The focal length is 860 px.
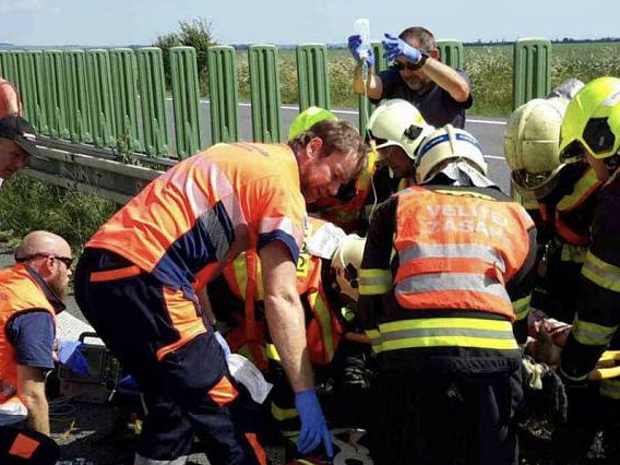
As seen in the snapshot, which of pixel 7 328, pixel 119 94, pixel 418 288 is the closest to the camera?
pixel 418 288

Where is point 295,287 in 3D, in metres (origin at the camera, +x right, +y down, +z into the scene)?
(-0.05, 0.20, 3.15)

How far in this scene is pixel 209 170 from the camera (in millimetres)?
3223

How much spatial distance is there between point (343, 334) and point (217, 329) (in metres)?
1.09

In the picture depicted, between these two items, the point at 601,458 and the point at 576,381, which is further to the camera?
the point at 601,458

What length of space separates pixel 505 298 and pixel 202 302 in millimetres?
1617

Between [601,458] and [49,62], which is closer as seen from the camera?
[601,458]

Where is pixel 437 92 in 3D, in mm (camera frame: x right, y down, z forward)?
(802, -884, 5388)

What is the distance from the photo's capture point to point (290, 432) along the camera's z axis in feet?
13.3

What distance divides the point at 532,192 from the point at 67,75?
7395 mm

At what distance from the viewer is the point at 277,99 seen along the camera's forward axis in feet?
23.4

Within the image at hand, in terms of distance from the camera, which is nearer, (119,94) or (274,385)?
(274,385)

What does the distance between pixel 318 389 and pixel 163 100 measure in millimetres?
4382

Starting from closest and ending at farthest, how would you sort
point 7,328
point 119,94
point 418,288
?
point 418,288, point 7,328, point 119,94

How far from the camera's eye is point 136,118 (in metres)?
9.00

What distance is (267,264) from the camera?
3127 mm

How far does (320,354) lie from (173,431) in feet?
2.91

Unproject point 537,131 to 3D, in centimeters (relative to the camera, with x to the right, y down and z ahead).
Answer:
(108, -48, 402)

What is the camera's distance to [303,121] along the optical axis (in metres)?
5.43

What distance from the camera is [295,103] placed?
21894 millimetres

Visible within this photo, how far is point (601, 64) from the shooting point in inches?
736

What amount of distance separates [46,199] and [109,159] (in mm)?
1216

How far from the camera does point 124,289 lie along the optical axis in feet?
10.2
